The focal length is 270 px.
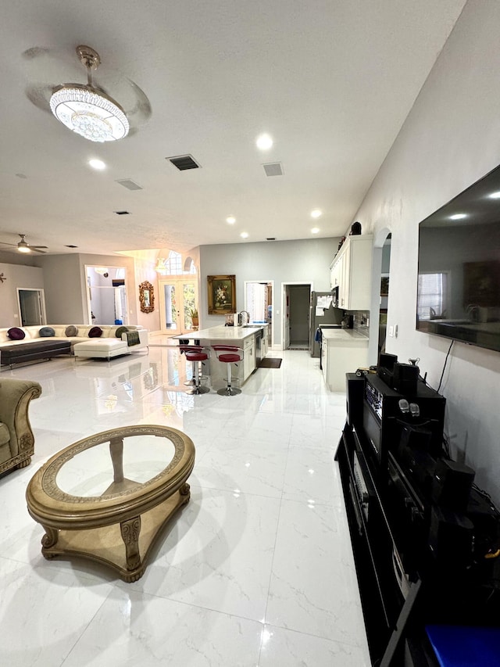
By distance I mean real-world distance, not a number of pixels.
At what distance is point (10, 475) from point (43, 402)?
2.12 metres

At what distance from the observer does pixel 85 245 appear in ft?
27.7

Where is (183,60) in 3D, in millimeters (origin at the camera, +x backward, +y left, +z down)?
(-1944, 487, -1988)

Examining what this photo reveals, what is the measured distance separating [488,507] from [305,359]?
633cm

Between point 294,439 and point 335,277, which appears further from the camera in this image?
point 335,277

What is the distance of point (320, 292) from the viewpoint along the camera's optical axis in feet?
24.0

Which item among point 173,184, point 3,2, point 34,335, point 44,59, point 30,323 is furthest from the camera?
point 30,323

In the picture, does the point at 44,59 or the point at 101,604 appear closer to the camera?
the point at 101,604

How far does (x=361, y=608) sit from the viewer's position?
53.0 inches

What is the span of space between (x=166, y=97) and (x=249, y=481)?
3370mm

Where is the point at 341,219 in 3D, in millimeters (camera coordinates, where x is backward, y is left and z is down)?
(-5934, -2026, -2538)

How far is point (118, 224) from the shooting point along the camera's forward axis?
6.21 m

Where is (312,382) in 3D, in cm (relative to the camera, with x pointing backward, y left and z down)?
(-510, -120, 94)

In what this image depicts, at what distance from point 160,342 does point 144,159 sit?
25.8ft

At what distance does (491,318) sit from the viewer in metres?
1.18

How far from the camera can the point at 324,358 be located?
5.03m

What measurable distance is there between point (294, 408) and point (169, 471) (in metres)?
2.51

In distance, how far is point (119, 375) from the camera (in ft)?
19.1

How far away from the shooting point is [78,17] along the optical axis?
63.9 inches

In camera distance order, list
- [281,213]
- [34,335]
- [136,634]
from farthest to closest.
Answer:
[34,335] > [281,213] > [136,634]

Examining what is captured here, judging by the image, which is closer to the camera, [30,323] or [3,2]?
[3,2]

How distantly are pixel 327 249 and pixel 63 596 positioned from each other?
8.09 m

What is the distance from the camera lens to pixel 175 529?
1.80 meters
